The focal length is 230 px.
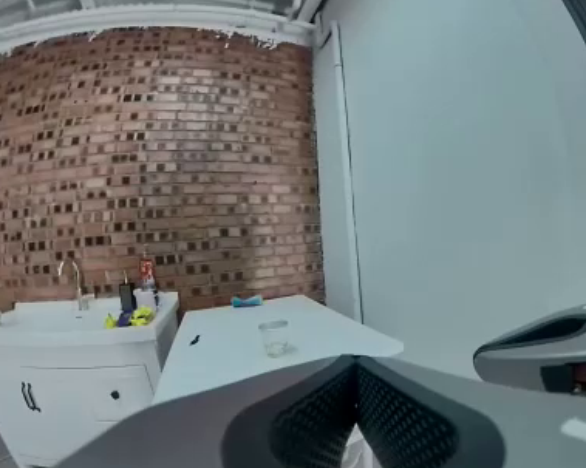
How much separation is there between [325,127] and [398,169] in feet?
2.371

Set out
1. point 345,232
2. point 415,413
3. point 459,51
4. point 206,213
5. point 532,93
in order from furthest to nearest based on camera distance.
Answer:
point 206,213 → point 345,232 → point 459,51 → point 532,93 → point 415,413

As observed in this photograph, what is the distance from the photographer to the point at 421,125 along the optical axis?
25.99 inches

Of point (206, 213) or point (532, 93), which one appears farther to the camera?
point (206, 213)

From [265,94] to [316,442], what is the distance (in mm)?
1678

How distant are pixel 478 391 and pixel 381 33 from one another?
125.6 centimetres

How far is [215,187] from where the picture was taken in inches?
51.60

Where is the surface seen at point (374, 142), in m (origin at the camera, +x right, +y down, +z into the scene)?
(0.331, -0.392, 0.904)

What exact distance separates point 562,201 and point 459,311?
41.2 centimetres

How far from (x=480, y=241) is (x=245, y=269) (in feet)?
3.748

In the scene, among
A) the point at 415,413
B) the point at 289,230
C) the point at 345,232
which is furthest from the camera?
the point at 289,230

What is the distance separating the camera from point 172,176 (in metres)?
1.252

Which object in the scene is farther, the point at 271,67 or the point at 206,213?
the point at 271,67

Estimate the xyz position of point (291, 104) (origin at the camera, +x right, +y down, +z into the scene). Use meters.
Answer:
(-0.040, -0.860, 1.465)

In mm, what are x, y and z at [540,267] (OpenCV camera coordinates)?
(540, 75, 330)

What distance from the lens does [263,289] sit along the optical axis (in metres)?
1.341

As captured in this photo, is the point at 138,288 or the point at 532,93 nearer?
the point at 532,93

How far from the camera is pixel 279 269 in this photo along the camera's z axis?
4.507 feet

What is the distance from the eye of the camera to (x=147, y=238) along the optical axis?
3.929ft

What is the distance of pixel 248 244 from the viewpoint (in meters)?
1.336

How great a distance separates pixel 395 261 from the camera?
82.1 centimetres

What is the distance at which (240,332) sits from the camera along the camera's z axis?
2.519 ft

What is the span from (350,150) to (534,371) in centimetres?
113.6
